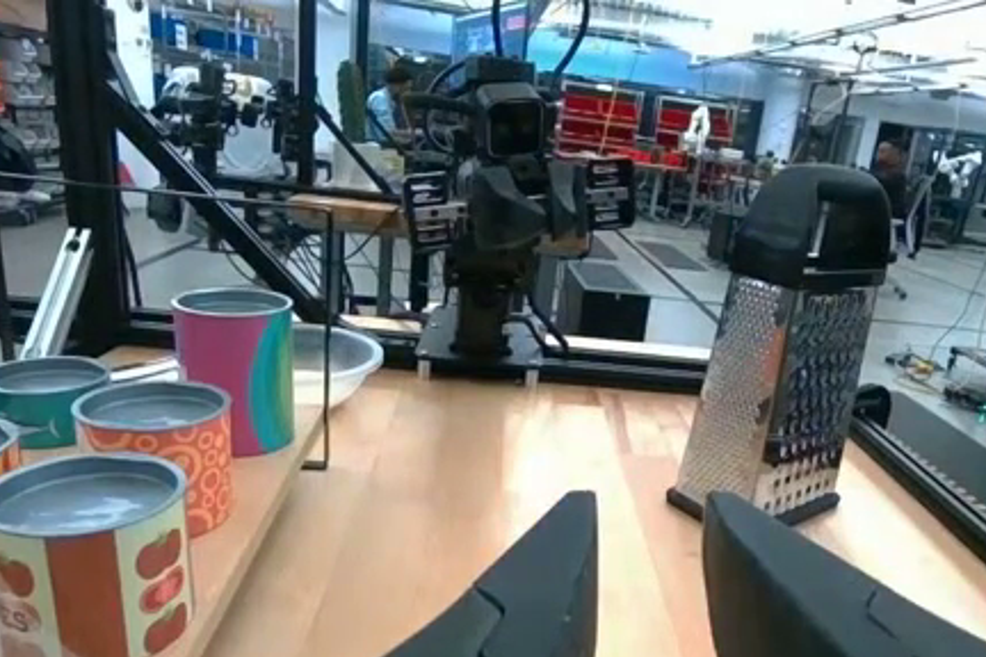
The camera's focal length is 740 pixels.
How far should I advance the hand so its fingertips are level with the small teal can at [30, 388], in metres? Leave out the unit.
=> 0.30
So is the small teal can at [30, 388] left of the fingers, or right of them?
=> left
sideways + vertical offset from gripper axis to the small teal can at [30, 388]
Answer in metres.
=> left: 0.33; down: 0.08
